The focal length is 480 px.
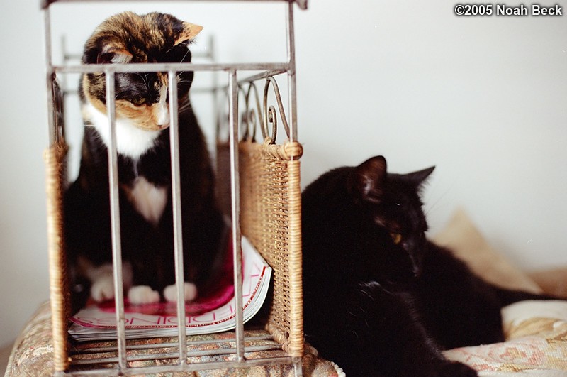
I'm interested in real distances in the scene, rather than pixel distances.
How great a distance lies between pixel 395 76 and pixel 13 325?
1.30 meters

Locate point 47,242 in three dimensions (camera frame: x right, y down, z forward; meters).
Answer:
(-0.64, 0.15, 1.29)

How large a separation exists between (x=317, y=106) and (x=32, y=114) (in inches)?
31.1

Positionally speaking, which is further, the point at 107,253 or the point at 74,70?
the point at 107,253

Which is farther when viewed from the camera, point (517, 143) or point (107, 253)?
point (517, 143)

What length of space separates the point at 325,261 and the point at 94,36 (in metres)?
0.62

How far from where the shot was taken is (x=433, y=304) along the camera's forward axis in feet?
3.67

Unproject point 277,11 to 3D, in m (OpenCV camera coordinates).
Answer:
(-0.02, -0.51, 1.38)

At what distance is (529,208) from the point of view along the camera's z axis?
160 centimetres

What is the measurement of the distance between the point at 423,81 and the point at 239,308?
1.05m

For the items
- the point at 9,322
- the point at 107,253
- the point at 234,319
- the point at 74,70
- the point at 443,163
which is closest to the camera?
the point at 74,70

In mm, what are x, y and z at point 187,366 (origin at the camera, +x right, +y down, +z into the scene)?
(-148, 275, 735)

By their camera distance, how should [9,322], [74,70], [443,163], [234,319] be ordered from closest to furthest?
[74,70], [234,319], [9,322], [443,163]

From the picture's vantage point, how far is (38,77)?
4.13ft

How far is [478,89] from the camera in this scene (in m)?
1.54

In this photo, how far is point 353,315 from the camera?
0.87 meters

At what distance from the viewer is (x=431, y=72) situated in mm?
1501

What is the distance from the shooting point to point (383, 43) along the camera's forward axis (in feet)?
4.78

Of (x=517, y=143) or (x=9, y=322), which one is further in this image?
(x=517, y=143)

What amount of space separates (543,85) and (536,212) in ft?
1.38

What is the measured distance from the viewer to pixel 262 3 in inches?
53.1

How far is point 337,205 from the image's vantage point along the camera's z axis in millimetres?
942

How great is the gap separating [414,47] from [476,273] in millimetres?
704
